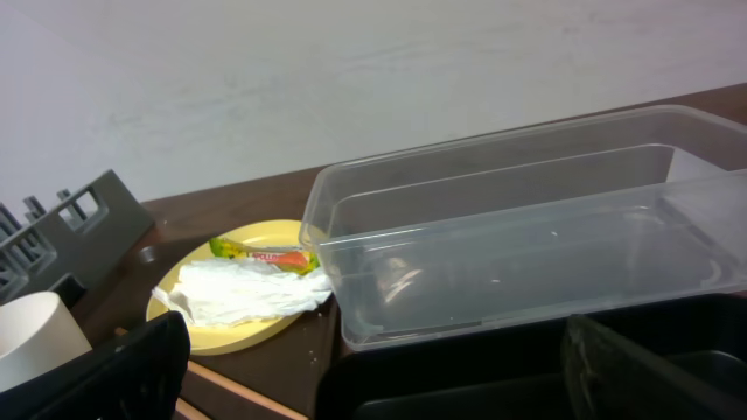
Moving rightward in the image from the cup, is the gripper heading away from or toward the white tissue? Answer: Toward
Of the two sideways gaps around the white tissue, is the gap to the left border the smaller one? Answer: Yes
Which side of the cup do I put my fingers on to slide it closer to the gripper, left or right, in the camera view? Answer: Left
